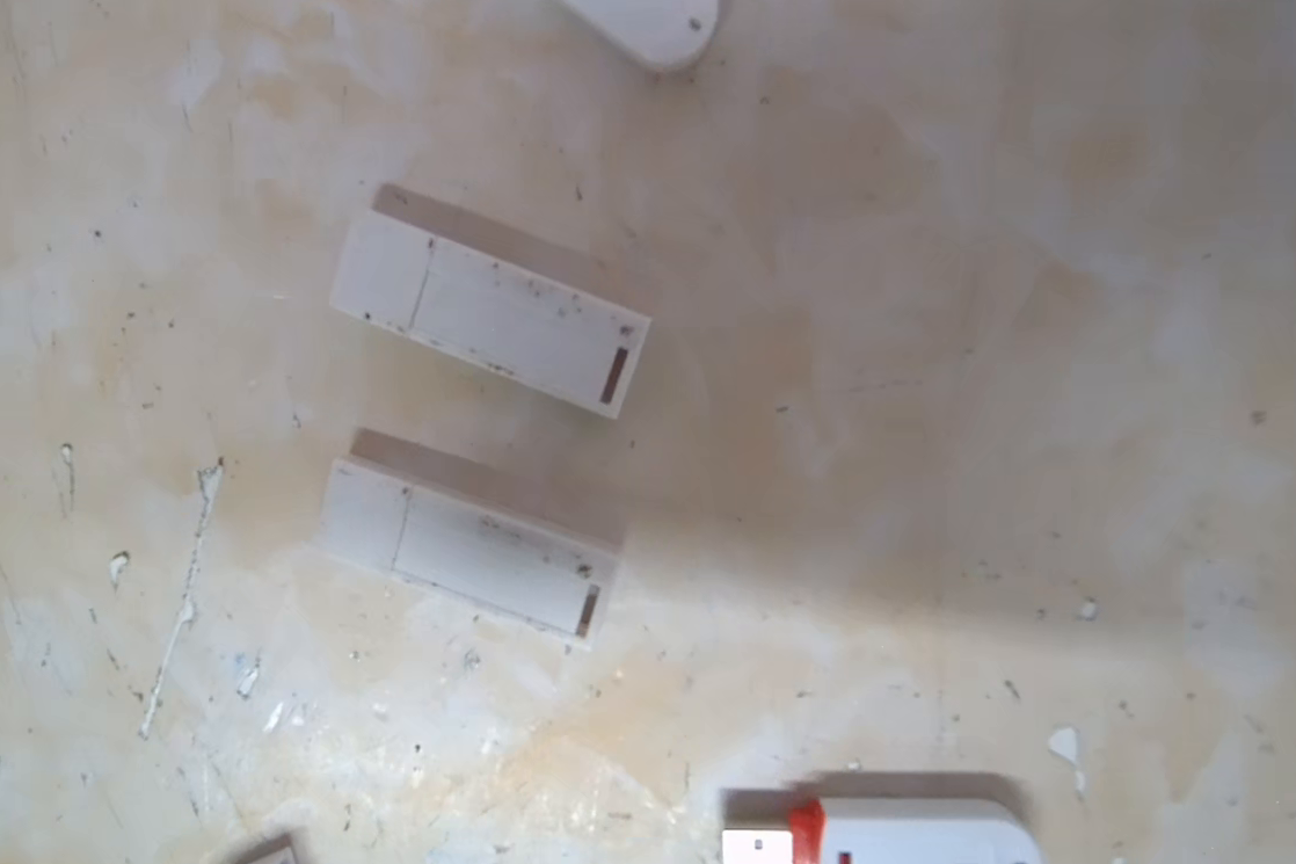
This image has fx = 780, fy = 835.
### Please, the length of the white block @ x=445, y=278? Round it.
About 6 cm.

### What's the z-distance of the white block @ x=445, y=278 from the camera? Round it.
About 14 cm from the camera.

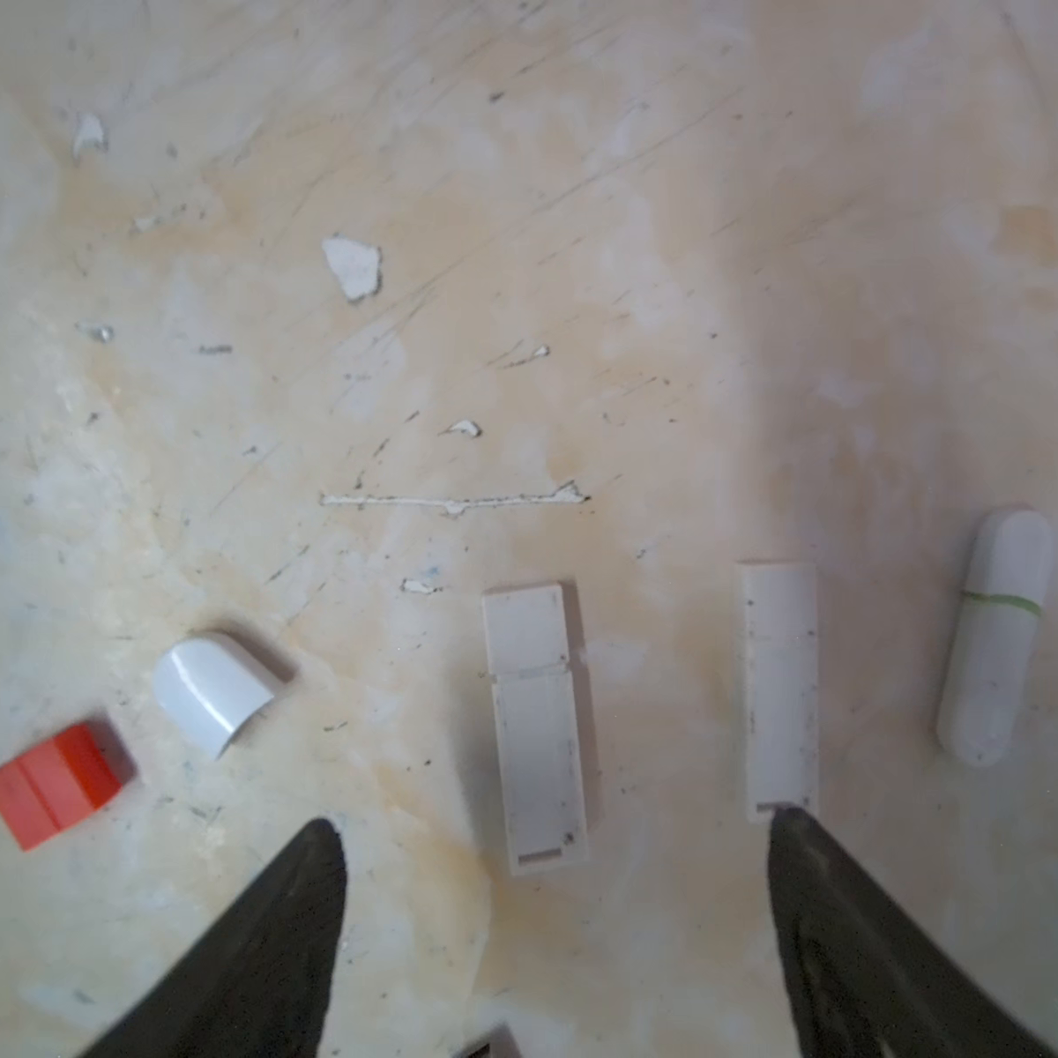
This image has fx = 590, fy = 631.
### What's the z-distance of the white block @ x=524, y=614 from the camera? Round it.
About 13 cm from the camera.

